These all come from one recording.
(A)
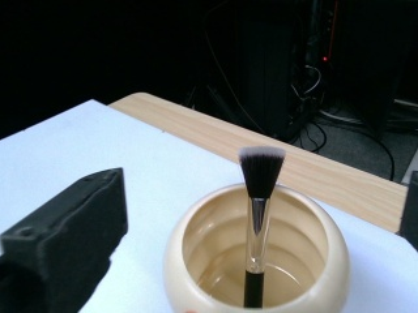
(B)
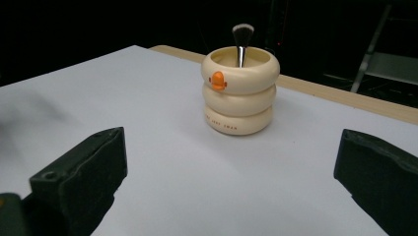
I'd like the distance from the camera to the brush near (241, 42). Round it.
I'd say 30 centimeters.
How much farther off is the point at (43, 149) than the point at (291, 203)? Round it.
Close to 9 centimeters.
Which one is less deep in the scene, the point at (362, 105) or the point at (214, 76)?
The point at (214, 76).
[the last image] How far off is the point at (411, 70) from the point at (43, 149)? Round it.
approx 177 centimeters
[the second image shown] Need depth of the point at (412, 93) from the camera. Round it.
Approximately 152 centimeters.
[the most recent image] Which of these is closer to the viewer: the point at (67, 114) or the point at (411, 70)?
The point at (67, 114), I think.
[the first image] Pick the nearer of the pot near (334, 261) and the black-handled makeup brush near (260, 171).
The pot, by the look of it.
